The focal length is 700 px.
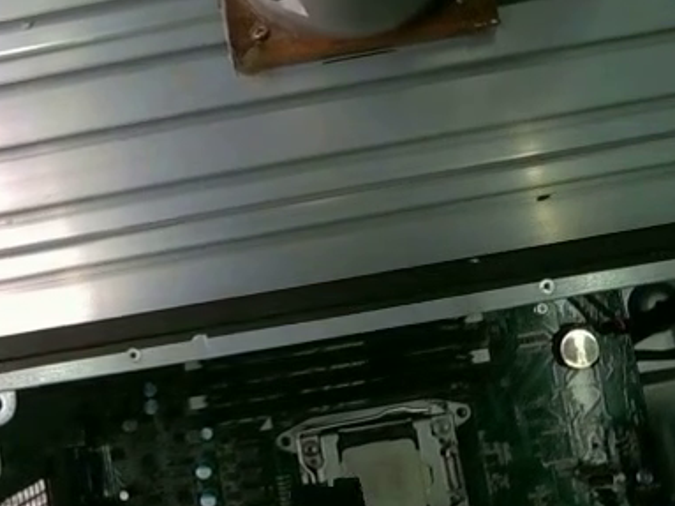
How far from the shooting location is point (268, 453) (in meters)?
0.37

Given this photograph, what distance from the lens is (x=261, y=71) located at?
0.41 metres

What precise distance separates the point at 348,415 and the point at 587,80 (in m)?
0.24

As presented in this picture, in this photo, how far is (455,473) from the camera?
0.37 meters

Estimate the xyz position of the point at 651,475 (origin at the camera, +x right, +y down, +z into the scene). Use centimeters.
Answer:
(16.2, 11.5, 37.5)

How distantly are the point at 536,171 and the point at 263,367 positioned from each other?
0.19m

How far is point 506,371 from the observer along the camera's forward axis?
379 millimetres

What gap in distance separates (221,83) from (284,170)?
6.5 cm

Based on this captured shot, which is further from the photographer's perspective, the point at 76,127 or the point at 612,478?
the point at 76,127

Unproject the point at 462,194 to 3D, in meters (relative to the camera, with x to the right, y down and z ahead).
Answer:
(0.072, -0.034, 0.414)

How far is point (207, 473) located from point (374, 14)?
0.26 m

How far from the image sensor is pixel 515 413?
1.238 feet

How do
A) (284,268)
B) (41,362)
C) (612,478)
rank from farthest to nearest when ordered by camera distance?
(284,268) > (612,478) > (41,362)

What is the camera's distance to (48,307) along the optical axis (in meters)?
0.40

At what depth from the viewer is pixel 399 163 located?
1.359ft

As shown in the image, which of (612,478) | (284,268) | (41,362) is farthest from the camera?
(284,268)

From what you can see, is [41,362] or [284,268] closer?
[41,362]

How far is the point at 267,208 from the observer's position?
411 mm

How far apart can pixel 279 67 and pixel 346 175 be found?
0.08 m

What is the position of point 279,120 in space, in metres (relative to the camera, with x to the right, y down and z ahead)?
(-0.035, -0.079, 0.414)

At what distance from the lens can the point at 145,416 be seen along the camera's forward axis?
1.222ft

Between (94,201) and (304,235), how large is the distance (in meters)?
0.13

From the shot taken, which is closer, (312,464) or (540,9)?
(312,464)
